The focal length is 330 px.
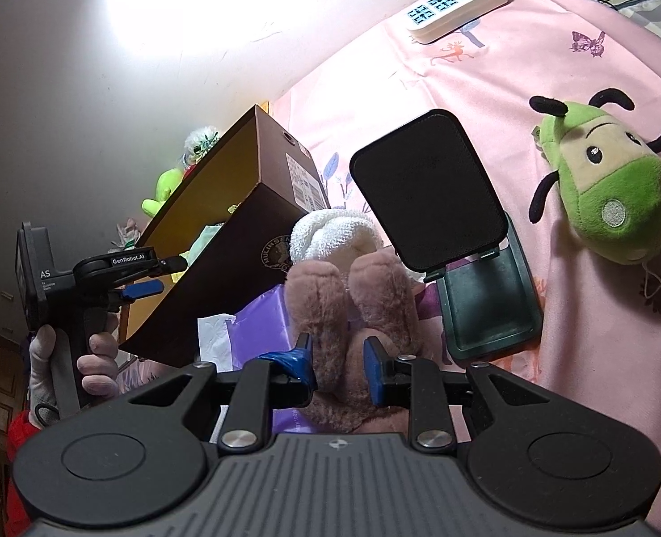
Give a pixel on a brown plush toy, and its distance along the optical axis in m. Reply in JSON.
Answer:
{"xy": [354, 296], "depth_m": 0.211}

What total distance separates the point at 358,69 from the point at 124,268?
0.47 metres

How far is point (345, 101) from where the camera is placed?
47.4cm

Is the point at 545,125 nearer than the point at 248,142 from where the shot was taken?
Yes

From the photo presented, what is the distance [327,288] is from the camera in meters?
0.20

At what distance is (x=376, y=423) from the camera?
0.18 m

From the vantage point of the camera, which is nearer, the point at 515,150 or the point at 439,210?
the point at 439,210

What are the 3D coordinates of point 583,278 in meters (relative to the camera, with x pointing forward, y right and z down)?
(0.175, 0.168, 0.008)

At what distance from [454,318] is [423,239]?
0.07m

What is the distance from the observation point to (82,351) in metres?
0.23

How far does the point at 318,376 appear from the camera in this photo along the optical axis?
0.602ft

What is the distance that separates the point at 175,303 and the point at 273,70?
1.759ft

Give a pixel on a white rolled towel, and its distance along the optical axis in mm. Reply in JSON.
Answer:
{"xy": [331, 234], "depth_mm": 239}

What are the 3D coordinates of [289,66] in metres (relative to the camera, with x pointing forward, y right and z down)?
(0.607, -0.088, -0.423)

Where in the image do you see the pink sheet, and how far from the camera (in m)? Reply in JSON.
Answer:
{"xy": [541, 82], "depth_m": 0.251}

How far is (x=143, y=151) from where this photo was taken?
0.72 metres

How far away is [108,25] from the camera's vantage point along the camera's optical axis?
43.8cm

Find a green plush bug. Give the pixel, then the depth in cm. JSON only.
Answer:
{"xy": [608, 193], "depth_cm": 12.8}

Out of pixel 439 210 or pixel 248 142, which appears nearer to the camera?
pixel 439 210

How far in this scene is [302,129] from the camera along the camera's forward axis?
524mm

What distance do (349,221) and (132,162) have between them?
76.7cm
